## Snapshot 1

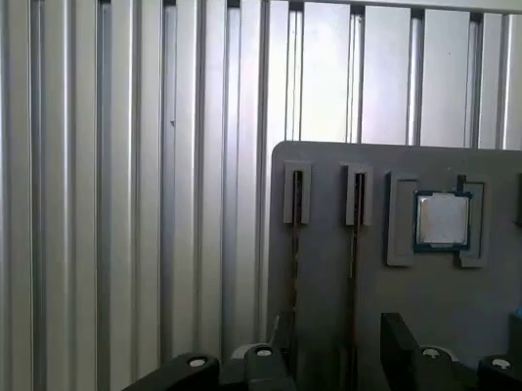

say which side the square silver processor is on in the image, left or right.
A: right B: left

A

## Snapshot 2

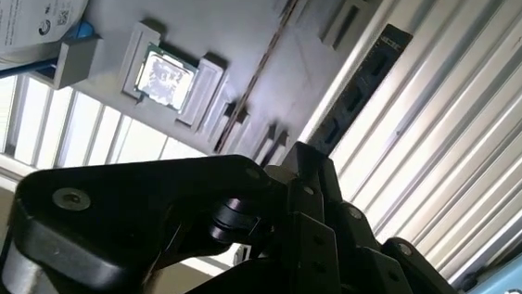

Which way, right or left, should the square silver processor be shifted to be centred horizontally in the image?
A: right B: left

A

